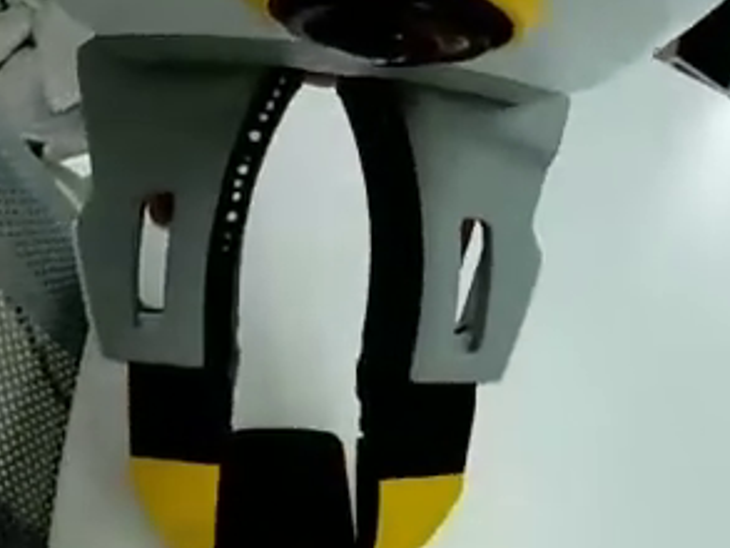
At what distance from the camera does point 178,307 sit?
0.102m

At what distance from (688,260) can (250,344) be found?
28.9 centimetres

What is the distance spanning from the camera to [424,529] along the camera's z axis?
125mm

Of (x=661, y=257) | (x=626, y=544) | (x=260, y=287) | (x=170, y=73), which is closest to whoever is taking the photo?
(x=170, y=73)

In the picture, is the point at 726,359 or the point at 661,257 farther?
the point at 661,257

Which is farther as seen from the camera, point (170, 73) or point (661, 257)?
point (661, 257)

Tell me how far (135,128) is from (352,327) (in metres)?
0.132

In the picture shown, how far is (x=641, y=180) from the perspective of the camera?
369 millimetres

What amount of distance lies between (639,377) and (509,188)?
16.8 cm

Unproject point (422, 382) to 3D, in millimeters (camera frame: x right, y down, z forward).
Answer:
(13, 24, 114)

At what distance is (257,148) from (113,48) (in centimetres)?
3.3

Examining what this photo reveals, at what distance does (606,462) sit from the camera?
0.607ft

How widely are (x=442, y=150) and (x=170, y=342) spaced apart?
6.7cm

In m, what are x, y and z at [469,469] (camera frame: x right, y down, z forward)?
(0.038, 0.066, 0.171)

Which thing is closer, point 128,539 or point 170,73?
point 170,73

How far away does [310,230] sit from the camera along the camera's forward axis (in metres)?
0.239

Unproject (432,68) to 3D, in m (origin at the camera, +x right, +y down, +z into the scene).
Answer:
(0.012, -0.035, 0.085)

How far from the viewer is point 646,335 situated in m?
0.243

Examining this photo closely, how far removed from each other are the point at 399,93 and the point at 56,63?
3.185ft

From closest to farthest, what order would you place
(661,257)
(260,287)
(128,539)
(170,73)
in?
1. (170,73)
2. (128,539)
3. (260,287)
4. (661,257)

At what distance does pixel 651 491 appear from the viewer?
0.179 m

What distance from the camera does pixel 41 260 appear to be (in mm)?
179

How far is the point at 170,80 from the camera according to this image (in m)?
0.083
